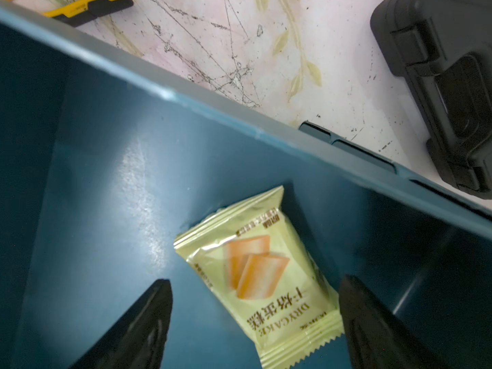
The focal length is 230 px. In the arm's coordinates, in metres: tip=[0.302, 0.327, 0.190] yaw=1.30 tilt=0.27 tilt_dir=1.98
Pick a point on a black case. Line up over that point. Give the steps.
Black case: pixel (482, 75)
Spot straight below the gripper: (222, 161)
Offset right in the image ≈ 0.238 m
Offset up in the image ≈ 0.086 m
Image right, in the arm's axes = (cos(yaw), sin(yaw)) = (cos(1.30), sin(1.30)) = (0.267, 0.964)
Image up, in the arm's axes = (-sin(yaw), cos(yaw)) = (-0.964, 0.267)
Move = offset right * image right + offset up * image up = 0.238 * (0.267, 0.964) + 0.086 * (-0.964, 0.267) = (-0.019, 0.252) m
New position = tip + move = (0.302, 0.327) + (-0.019, 0.252) = (0.283, 0.579) m
Length of the move = sqrt((-0.019)^2 + 0.252^2) = 0.253 m
Lined up before the move (within 0.02 m)? 0.253 >= 0.02, so no
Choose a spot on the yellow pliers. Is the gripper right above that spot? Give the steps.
Yellow pliers: pixel (87, 3)
Spot straight below the gripper: (222, 161)
Offset right in the image ≈ -0.105 m
Offset up in the image ≈ 0.136 m
Image right, in the arm's axes = (cos(yaw), sin(yaw)) = (cos(1.30), sin(1.30)) = (0.267, 0.964)
Image up, in the arm's axes = (-sin(yaw), cos(yaw)) = (-0.964, 0.267)
Move = offset right * image right + offset up * image up = -0.105 * (0.267, 0.964) + 0.136 * (-0.964, 0.267) = (-0.159, -0.065) m
New position = tip + move = (0.302, 0.327) + (-0.159, -0.065) = (0.143, 0.262) m
Length of the move = sqrt((-0.159)^2 + (-0.065)^2) = 0.172 m
Lined up (within 0.02 m)? 0.172 >= 0.02, so no
